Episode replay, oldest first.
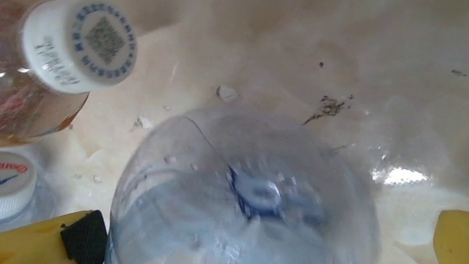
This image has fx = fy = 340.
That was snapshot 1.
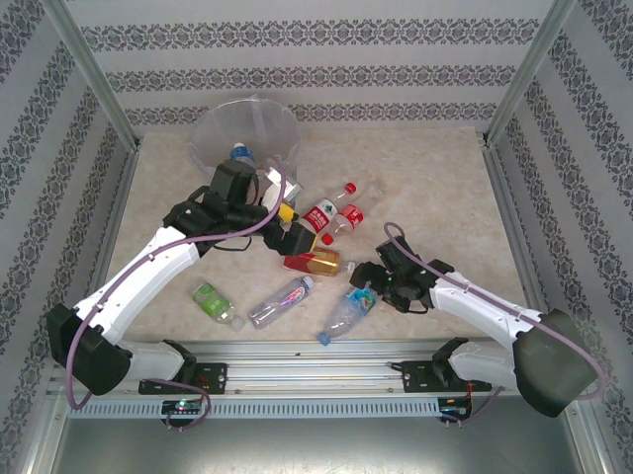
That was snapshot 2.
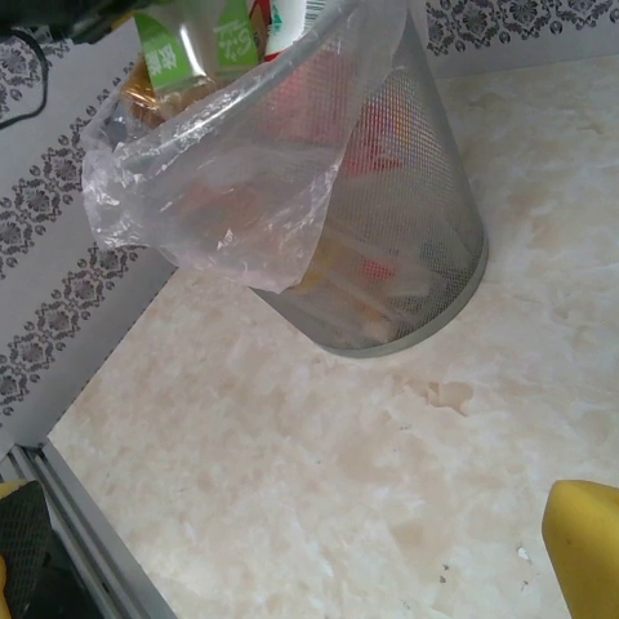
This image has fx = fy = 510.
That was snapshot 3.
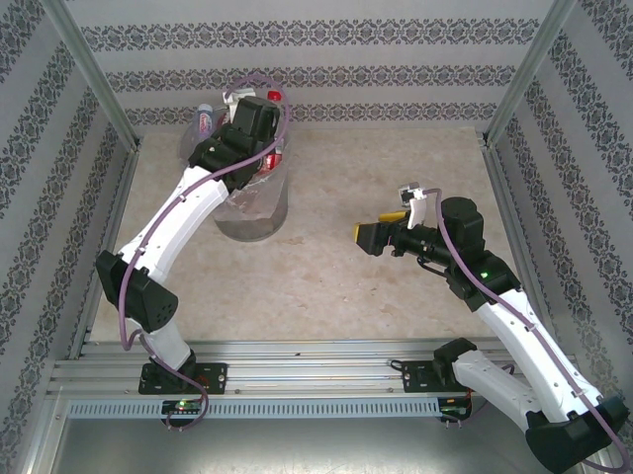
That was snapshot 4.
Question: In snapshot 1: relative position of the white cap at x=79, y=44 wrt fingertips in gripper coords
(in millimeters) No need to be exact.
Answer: Left: 55 mm; up: 44 mm; forward: 26 mm.

